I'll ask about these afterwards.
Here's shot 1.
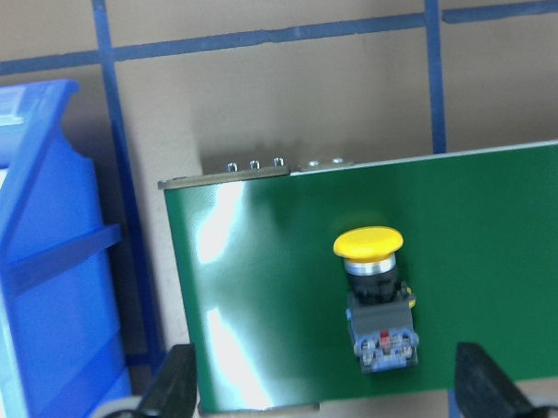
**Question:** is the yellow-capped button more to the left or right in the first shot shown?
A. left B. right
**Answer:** B

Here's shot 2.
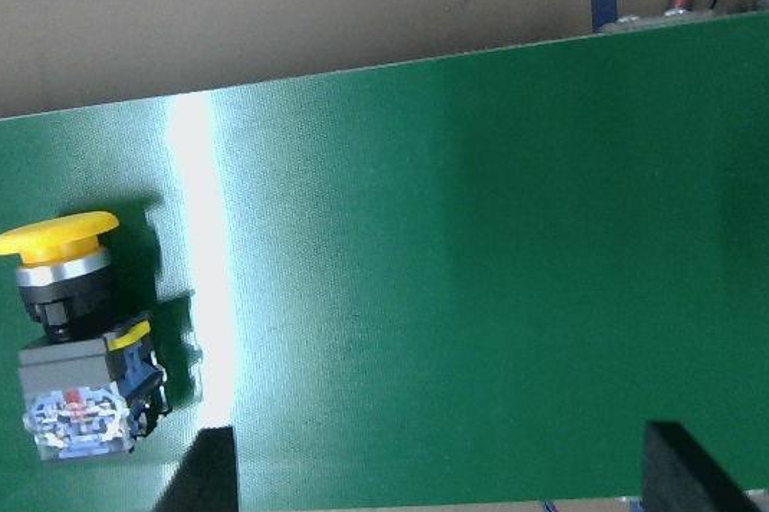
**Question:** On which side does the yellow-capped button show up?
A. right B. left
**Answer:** B

